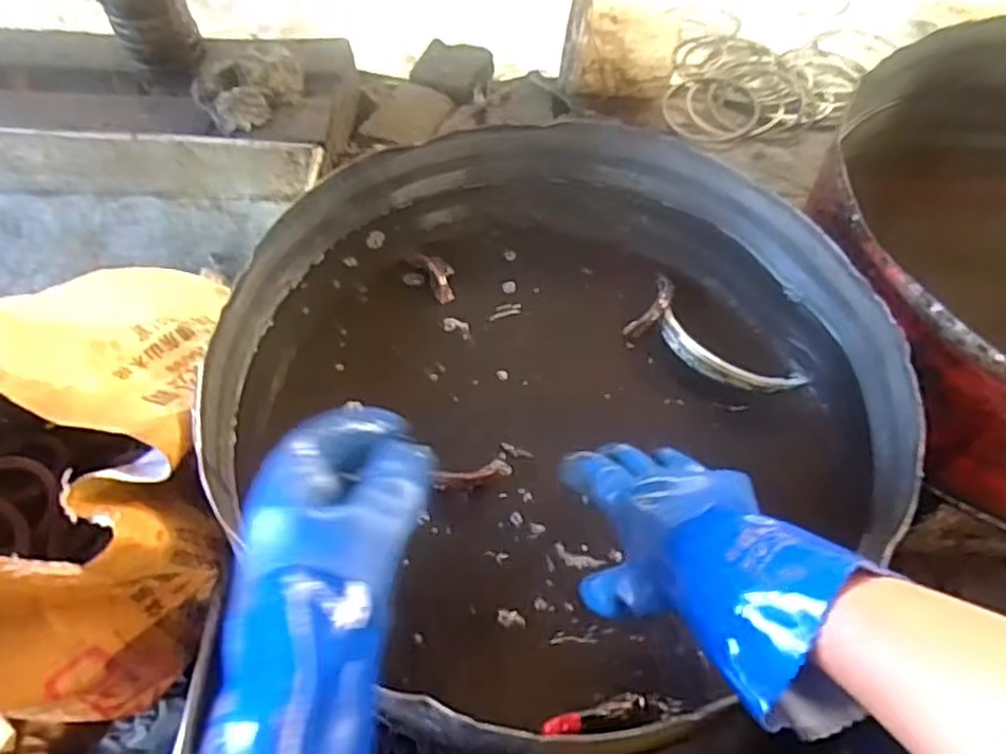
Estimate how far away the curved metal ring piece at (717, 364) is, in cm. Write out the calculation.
Edges: (663, 311), (806, 385)
Actual size ~ 14.8 cm
Size in the image = sqrt((806 - 663)**2 + (385 - 311)**2) = 161 px
Focal length ~ 740 px
Distance from the camera = focal length * actual size / size in the image = 740 * 14.8 / 161 = 68.0 cm
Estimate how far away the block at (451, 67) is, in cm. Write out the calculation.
Edges: (422, 54), (488, 85)
Actual size ~ 12.9 cm
Size in the image = sqrt((488 - 422)**2 + (85 - 54)**2) = 73 px
Distance from the camera = focal length * actual size / size in the image = 740 * 12.9 / 73 = 130.8 cm
